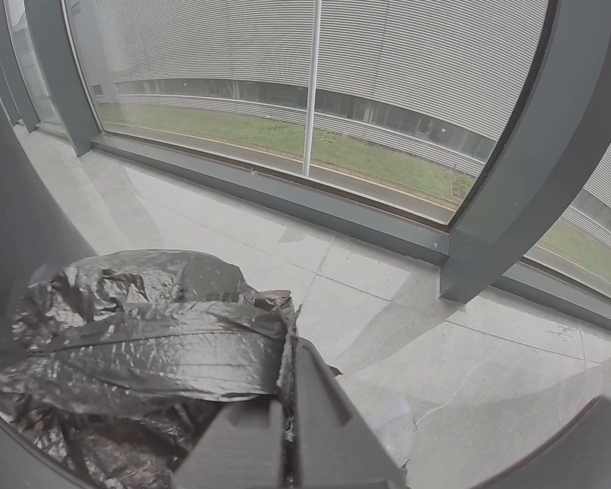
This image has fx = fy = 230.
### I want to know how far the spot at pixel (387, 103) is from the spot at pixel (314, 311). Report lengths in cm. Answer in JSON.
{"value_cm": 41.0}

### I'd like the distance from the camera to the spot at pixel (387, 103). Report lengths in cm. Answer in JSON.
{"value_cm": 36.5}

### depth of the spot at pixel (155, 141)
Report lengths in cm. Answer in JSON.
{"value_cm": 64.5}

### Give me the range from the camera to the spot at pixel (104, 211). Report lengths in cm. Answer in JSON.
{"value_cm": 50.9}

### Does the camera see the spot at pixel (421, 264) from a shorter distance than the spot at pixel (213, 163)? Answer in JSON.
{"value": true}

